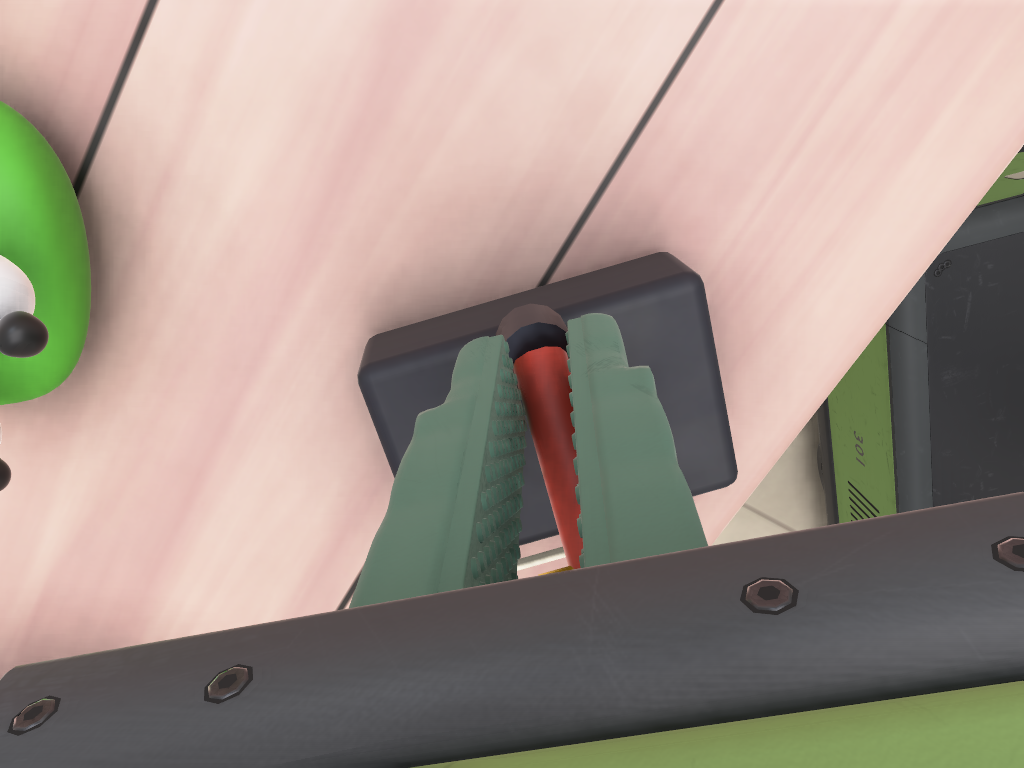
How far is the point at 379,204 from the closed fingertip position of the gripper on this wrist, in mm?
80

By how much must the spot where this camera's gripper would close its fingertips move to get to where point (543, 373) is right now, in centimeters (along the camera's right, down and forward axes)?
(-0.1, 0.0, -0.2)

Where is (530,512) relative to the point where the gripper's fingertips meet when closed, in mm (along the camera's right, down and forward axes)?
(-3, 41, 43)

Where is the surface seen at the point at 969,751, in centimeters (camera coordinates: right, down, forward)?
(2.9, 2.3, 4.8)

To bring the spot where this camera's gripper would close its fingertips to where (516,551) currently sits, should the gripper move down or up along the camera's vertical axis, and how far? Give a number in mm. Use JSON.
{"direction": "down", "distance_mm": 33}

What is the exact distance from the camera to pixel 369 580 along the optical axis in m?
0.101

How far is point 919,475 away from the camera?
0.817 meters

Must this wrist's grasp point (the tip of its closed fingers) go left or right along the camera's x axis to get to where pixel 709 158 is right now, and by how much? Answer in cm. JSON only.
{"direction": "right", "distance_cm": 5.1}

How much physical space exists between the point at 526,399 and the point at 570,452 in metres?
0.018

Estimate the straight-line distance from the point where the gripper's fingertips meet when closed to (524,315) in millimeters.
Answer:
19

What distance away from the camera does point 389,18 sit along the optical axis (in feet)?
0.682

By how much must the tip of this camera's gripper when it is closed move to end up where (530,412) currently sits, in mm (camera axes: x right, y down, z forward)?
(-4, 10, -2)

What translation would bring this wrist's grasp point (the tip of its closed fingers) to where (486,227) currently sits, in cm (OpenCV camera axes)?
(-1.6, -4.4, 4.5)

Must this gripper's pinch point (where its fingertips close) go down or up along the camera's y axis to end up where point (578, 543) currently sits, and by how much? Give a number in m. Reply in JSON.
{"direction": "down", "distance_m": 0.038}

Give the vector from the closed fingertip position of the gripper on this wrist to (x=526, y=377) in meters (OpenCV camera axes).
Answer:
(-0.005, 0.001, 0.000)

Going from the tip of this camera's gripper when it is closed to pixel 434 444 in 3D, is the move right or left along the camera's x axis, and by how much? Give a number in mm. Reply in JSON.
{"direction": "left", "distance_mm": 22}

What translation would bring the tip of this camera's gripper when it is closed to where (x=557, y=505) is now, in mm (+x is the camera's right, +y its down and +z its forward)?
(2, 31, -12)

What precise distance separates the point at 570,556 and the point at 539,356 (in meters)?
0.048

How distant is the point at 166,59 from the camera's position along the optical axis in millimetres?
207
